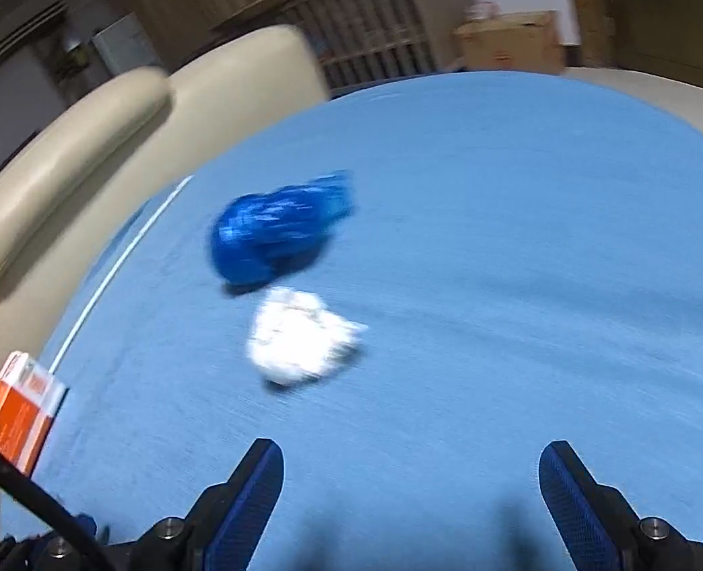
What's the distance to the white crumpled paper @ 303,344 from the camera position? About 217 millimetres from the camera.
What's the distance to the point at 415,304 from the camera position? About 250 millimetres from the camera.
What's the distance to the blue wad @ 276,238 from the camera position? About 294 millimetres from the camera.
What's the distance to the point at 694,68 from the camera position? About 1352 millimetres from the camera.
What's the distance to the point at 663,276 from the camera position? About 186 millimetres from the camera.
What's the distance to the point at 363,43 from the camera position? About 1896 millimetres from the camera.
